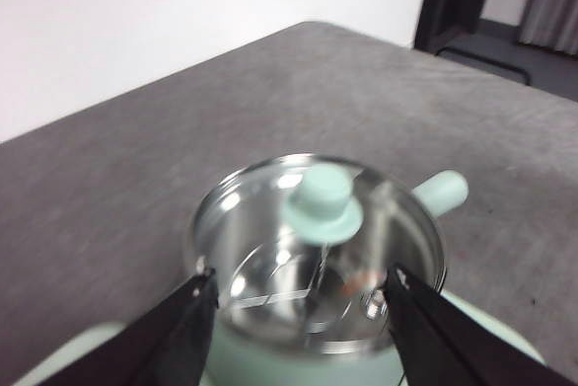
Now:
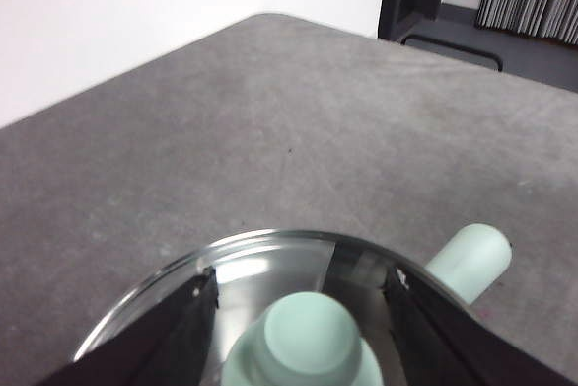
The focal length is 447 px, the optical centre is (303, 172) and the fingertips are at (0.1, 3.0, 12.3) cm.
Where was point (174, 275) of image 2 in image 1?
[252, 176]
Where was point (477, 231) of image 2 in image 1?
[446, 176]
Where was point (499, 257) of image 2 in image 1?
[458, 191]
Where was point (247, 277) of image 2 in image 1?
[293, 184]
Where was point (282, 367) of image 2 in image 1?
[314, 194]
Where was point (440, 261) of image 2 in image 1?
[418, 188]
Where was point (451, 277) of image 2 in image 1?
[422, 198]
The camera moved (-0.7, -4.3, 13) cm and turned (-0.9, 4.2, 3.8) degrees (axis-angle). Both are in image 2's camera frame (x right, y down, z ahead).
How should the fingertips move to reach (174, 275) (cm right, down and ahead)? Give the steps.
Match in image 1: (252, 176)
Lens distortion: small
Without the rotation = (252, 176) rotated by (0.9, -4.2, -3.8) degrees = (219, 173)
Shift in y = 173 - 275 = -102 px
Pixels from centre = 173 - 172 = 1 px
Depth = (focal length * move down - pixels from centre * move ahead) / shift = (447 * (-4.3) - 1 * 13) / (-102) = (-1922.1 - 13) / (-102) = -1935.1 / (-102) = 19.0 cm
Right of the camera = (x - centre x) * depth / focal length = (174 - 303) * 19.0 / 447 = -5.5 cm
Down from the camera = (y - centre y) * depth / focal length = (275 - 172) * 19.0 / 447 = 4.4 cm
Offset = (right, down, depth) - fingertips = (-5.5, 4.4, 19.0) - (0.1, 3.0, 12.3) = (-5.6, 1.4, 6.7) cm
Between the fingers? no
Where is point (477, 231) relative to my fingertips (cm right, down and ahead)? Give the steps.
Match in image 1: (446, 176)
Lens distortion: small
Without the rotation = (446, 176) rotated by (0.9, -4.2, -3.8) degrees = (410, 161)
Shift in y = 161 - 231 = -70 px
Pixels from centre = 161 - 172 = -11 px
Depth = (focal length * move down - pixels from centre * move ahead) / shift = (447 * (-4.3) - (-11) * 13) / (-70) = (-1922.1 - (-143)) / (-70) = -1779.1 / (-70) = 25.4 cm
Right of the camera = (x - centre x) * depth / focal length = (477 - 303) * 25.4 / 447 = 9.9 cm
Down from the camera = (y - centre y) * depth / focal length = (231 - 172) * 25.4 / 447 = 3.4 cm
Offset = (right, down, depth) - fingertips = (9.9, 3.4, 25.4) - (0.1, 3.0, 12.3) = (9.8, 0.4, 13.1) cm
Between the fingers? no
